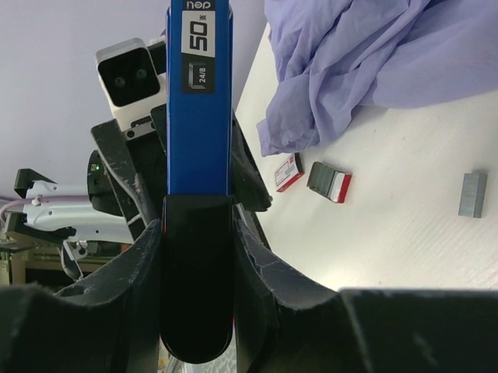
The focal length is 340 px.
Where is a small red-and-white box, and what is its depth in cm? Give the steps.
Pixel: (289, 172)
Opposite edges: (276, 185), (301, 160)
Span in pixels = sqrt((301 - 276)^2 + (185 - 160)^2) = 35 px
True span ≈ 6.0 cm
Distance from the camera = focal length * true span / span in pixels = 340 * 6.0 / 35 = 58.3 cm
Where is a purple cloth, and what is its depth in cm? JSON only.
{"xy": [387, 54], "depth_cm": 34.2}
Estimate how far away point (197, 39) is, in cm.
12.6
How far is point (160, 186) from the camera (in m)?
0.26
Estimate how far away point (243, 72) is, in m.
0.80
